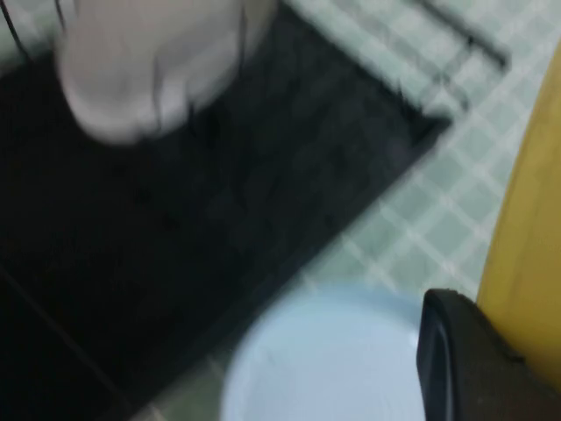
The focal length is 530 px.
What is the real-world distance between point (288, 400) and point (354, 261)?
12.0 centimetres

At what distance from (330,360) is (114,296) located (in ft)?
0.522

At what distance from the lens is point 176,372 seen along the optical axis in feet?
1.194

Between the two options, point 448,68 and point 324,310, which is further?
point 448,68

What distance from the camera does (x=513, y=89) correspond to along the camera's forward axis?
0.514 m

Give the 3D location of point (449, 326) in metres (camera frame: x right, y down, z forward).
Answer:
(0.032, 0.020, 0.099)

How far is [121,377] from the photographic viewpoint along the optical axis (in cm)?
35.7

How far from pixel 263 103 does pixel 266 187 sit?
8.3 centimetres

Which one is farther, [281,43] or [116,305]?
[281,43]

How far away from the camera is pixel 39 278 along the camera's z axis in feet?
1.250

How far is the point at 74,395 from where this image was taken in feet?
1.149

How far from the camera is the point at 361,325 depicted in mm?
378

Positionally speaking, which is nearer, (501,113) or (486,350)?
(486,350)

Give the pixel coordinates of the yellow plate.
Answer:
(530, 202)

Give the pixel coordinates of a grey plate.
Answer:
(150, 61)

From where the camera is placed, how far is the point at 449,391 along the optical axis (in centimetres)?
8.4

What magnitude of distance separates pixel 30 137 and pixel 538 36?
0.497m

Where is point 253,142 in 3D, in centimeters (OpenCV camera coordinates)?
(-1.8, -6.4, 45.0)

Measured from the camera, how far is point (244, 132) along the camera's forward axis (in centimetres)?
45.3
